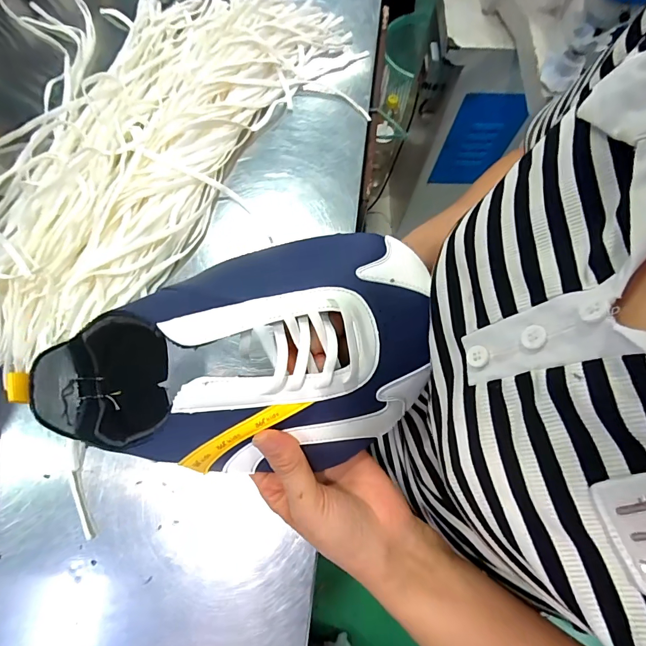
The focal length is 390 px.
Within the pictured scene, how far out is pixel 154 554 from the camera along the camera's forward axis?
1.017 ft

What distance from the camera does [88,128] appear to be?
1.385ft

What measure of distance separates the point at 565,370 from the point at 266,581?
27.5 centimetres

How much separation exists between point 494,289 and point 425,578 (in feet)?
0.575

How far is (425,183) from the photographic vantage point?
1.005 m

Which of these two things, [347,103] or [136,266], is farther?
[347,103]

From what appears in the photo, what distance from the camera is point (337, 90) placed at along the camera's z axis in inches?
19.06

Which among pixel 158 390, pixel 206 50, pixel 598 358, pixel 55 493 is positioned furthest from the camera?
pixel 206 50

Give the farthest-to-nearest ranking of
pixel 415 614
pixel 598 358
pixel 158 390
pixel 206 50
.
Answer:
pixel 206 50 > pixel 158 390 > pixel 415 614 > pixel 598 358

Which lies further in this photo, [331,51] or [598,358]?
[331,51]

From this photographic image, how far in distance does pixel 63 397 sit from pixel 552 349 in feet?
0.830

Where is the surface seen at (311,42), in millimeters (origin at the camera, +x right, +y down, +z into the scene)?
(-15, -332, 487)

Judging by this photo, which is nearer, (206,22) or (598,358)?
(598,358)

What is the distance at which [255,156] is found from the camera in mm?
438

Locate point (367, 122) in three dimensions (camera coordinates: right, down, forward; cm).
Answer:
(5.0, -22.8, 46.6)

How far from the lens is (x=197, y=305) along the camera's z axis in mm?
226

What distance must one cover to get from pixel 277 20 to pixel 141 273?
0.347m

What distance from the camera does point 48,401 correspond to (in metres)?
0.207

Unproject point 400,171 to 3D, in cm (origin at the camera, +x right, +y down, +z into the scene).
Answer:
(21.9, -43.1, 115.9)

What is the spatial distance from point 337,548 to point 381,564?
3.2cm

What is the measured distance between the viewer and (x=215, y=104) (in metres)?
0.427

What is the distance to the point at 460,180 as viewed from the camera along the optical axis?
0.977m

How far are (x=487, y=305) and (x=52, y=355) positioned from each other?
0.778 feet
